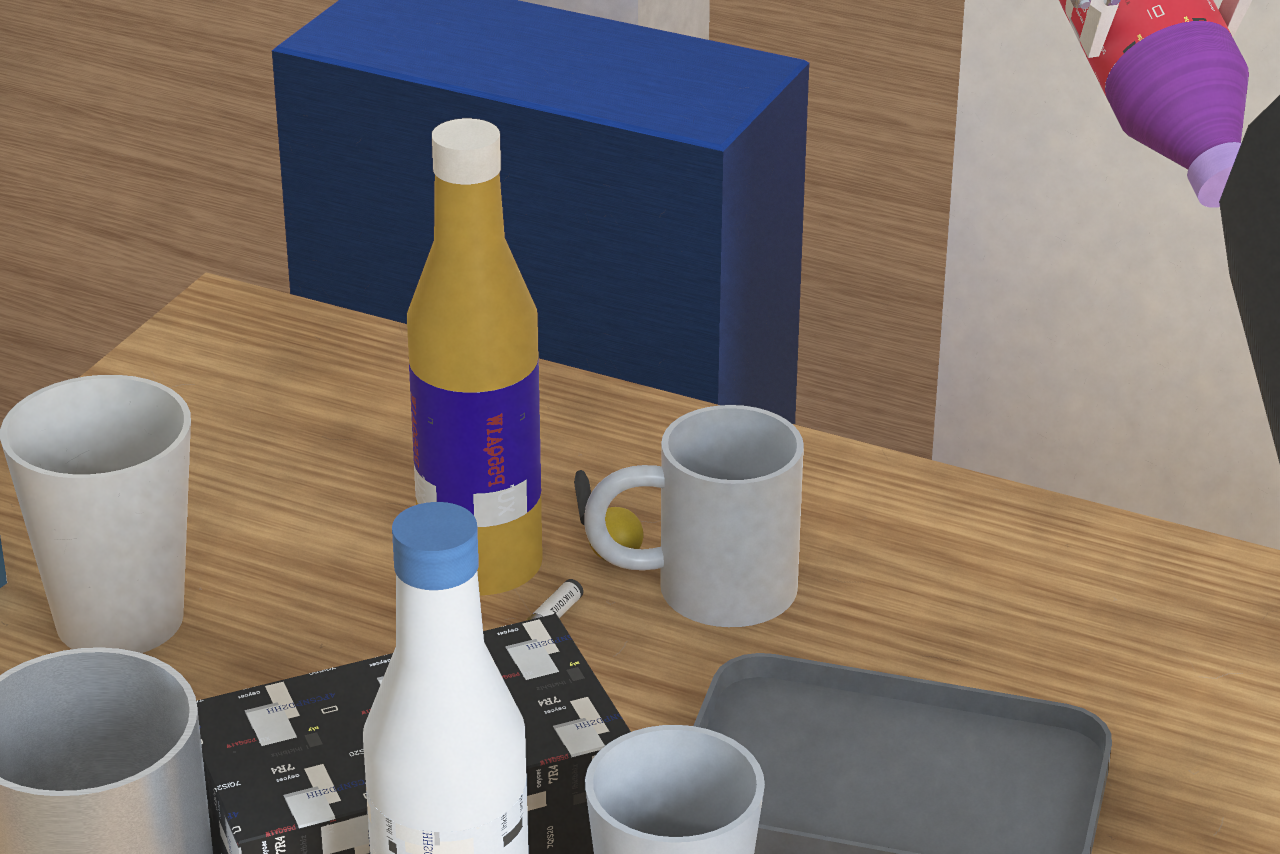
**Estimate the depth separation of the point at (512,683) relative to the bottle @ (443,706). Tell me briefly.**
Looks like 0.18 metres.

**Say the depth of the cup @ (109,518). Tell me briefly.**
Somewhere near 1.25 metres.

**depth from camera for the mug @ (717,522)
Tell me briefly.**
About 1.29 metres.

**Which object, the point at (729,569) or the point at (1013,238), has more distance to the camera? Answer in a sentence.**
The point at (1013,238) is the more distant one.

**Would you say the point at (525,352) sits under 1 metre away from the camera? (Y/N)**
N

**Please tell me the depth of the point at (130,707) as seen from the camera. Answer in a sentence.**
It's about 1.14 metres away.

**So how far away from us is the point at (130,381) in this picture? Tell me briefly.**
Looks like 1.30 metres.

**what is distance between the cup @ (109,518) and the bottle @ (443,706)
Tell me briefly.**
Just about 0.29 metres.

